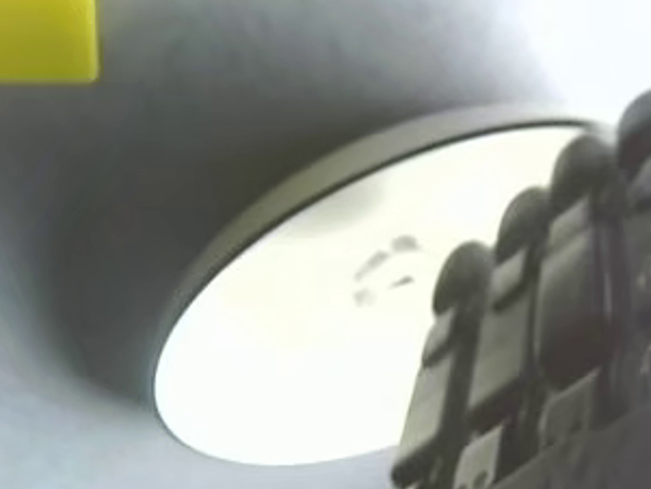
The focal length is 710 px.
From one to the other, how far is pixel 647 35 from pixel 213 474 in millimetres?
260

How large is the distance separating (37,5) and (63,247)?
0.251ft

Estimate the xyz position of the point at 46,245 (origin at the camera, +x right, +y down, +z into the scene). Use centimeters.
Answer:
(-6.9, 0.2, 20.1)

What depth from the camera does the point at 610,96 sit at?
22.5 centimetres

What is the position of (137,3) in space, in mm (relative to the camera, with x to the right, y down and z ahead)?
(-35, -46, 160)

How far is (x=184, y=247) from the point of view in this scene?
216mm

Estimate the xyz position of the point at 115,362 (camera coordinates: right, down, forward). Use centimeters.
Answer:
(-6.8, 4.0, 24.8)

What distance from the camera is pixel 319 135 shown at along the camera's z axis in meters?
0.200

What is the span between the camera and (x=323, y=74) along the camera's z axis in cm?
18.6

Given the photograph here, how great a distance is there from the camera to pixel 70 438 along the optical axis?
0.273 m

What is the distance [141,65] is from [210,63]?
0.57 inches

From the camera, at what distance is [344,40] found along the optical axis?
0.181m

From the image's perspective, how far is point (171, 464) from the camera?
1.039ft

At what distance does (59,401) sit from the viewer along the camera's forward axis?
25.4 cm

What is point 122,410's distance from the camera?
271mm

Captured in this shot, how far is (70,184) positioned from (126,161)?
0.014m
